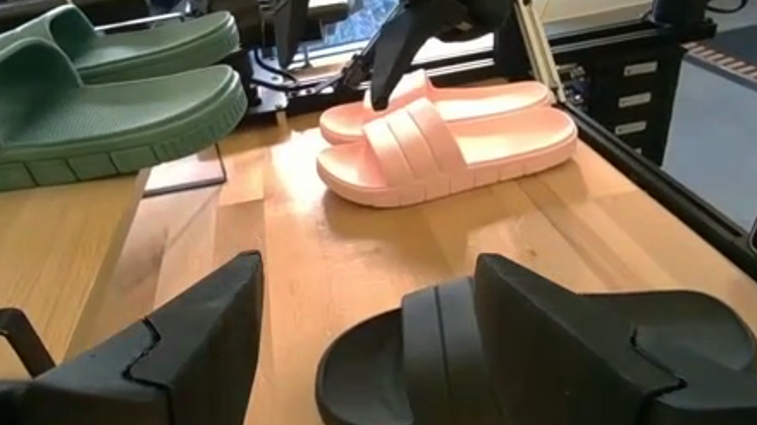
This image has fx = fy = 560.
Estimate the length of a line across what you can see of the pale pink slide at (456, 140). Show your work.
True size ≈ 25.4 cm
Edges: (321, 176), (562, 113)
Apparent size = √((562 - 321)² + (176 - 113)²) = 249 px
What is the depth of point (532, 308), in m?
0.08
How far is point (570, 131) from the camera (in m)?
0.53
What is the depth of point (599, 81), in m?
0.77
